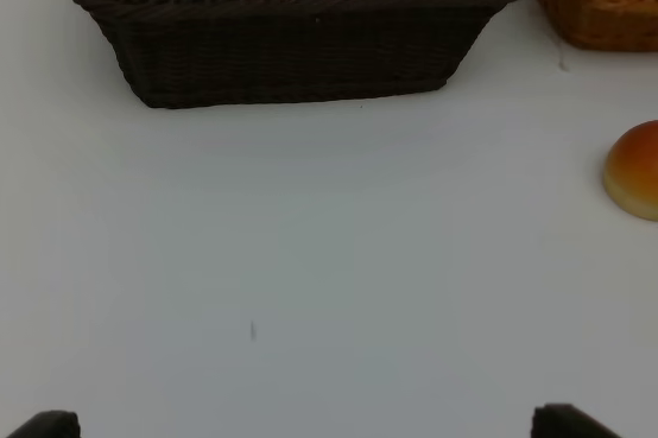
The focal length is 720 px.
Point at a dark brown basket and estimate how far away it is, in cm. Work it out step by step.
Position in the image: (290, 50)
Opposite edges: (106, 37), (476, 37)
Size in pixels = 476 - 106 = 370 px
Real size ≈ 25.7 cm
Depth = focal length × real size / size in pixels = 720 × 25.7 / 370 = 50.0 cm
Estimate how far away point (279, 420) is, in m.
0.384
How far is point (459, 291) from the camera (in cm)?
44.5
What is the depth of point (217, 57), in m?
0.497
